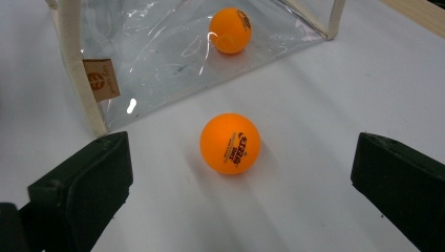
> Ranking the bag at <157, 58> and the point at <105, 109> by distance from the camera, which comes out farther? Tell me briefly.
I'd go with the bag at <157, 58>.
> Please determine how far apart the point at <56, 135> and the point at <41, 144> are. Tell me briefly.
approx 1.1 cm
> Quick one: depth of the point at <357, 104>? Tell me briefly.
The camera is 19.2 cm from the point at <357, 104>.
> Estimate the distance between the camera and the point at <56, 135>. Tell me briefly.
About 17.8 cm from the camera.
> How much distance separates the camera from the point at <41, 144>? Tell me briefly.
Somewhere near 17.5 cm.
> Judging by depth only, is the point at <53, 77> nearer to the viewer than the point at <66, 124>?
No.
> In this picture, how far from the camera is the point at <286, 198>? Tell me briefly.
Close to 15.1 cm.
